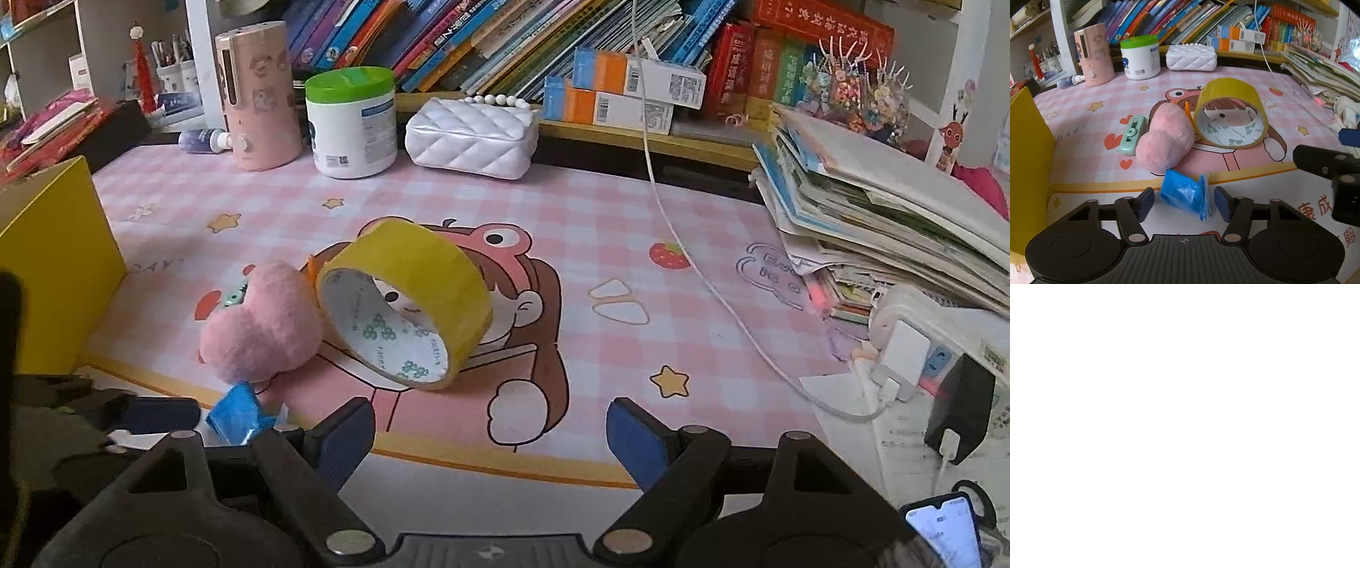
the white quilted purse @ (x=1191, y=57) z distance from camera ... 336 millimetres
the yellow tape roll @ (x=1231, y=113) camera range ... 260 millimetres
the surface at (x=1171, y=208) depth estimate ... 158 millimetres
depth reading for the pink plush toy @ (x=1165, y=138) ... 157 millimetres
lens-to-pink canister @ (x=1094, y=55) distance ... 290 millimetres
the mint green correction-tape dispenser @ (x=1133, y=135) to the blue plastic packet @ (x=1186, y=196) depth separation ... 59 millimetres
